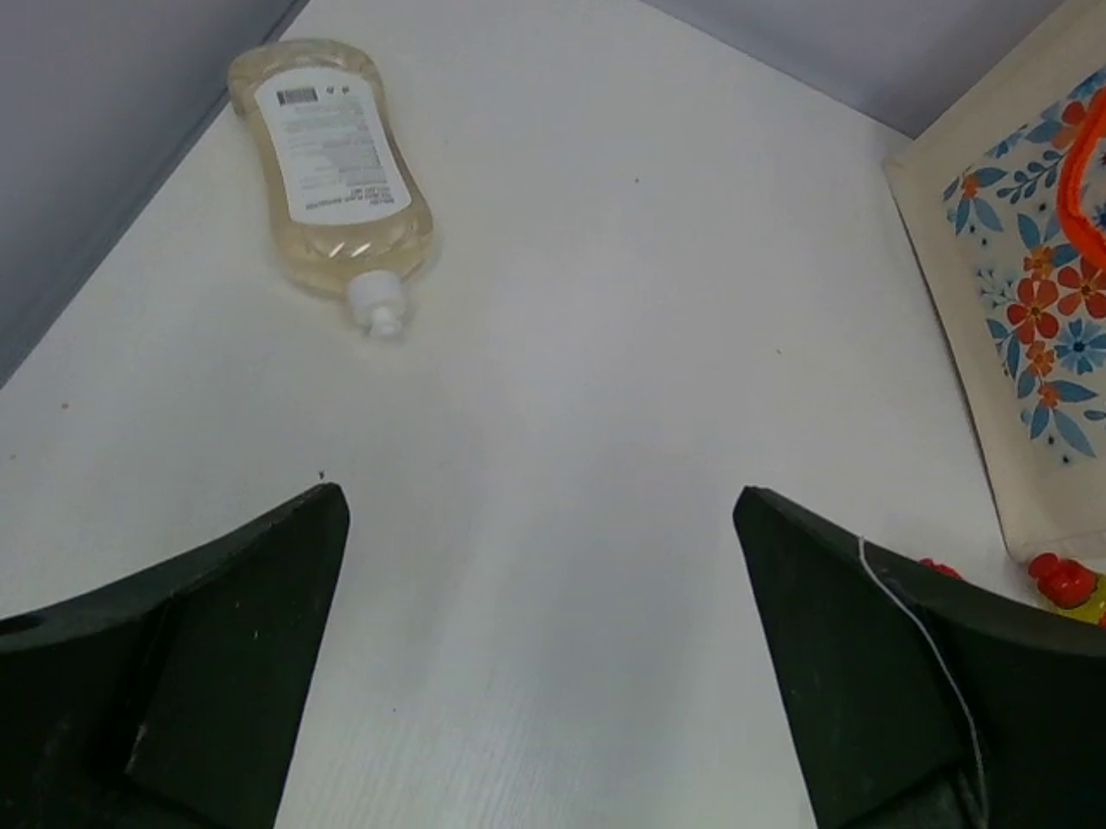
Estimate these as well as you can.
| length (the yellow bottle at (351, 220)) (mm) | 197 |
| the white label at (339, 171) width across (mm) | 66 |
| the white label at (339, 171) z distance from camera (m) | 0.385 |
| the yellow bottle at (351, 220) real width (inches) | 3.3 |
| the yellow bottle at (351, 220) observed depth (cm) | 37.5 |
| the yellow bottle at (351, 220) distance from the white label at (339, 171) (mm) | 34 |
